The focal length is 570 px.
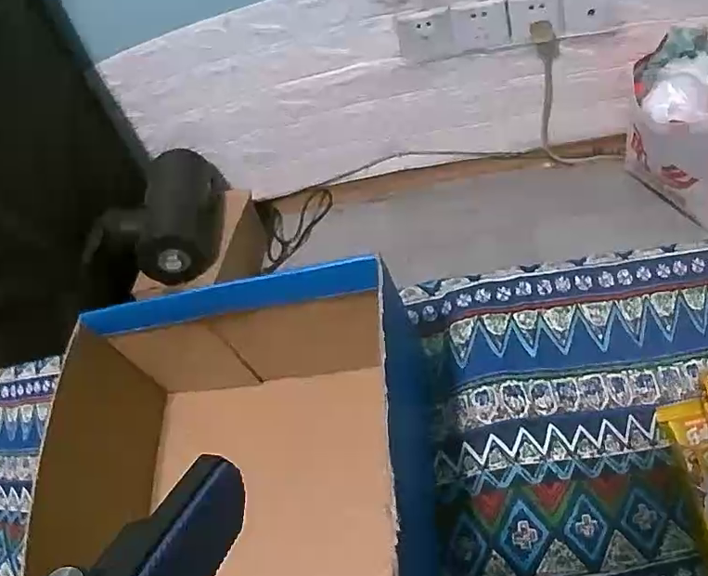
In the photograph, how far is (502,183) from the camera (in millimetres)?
970

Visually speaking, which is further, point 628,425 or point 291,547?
point 291,547

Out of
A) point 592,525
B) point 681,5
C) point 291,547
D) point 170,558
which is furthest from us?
point 681,5

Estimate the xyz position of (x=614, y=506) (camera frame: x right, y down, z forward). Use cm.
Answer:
(14.4, 12.7, 28.3)

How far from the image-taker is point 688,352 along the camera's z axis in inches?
12.82

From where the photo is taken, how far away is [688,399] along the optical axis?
12.21 inches

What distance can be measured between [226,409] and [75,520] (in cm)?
14.5

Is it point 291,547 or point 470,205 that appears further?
point 470,205

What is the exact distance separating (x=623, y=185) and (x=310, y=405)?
29.22 inches

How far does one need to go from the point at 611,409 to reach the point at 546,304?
8.5 cm

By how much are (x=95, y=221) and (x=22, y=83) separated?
0.837 feet

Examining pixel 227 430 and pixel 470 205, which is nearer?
pixel 227 430

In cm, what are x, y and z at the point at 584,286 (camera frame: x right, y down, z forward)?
(15.5, -0.1, 36.3)

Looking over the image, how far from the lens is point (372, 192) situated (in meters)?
1.05

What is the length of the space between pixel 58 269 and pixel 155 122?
325 mm

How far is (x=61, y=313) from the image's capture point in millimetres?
763

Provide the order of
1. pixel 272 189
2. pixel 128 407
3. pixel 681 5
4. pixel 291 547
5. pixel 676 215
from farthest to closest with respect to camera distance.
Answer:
pixel 272 189
pixel 676 215
pixel 681 5
pixel 128 407
pixel 291 547

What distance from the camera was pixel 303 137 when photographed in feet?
3.18

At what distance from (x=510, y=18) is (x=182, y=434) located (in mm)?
719

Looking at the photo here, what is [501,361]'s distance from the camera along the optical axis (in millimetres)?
348

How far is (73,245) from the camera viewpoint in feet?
2.62

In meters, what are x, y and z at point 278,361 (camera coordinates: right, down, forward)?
(-0.053, 0.050, 0.390)

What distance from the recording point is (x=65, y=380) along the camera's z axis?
1.118ft
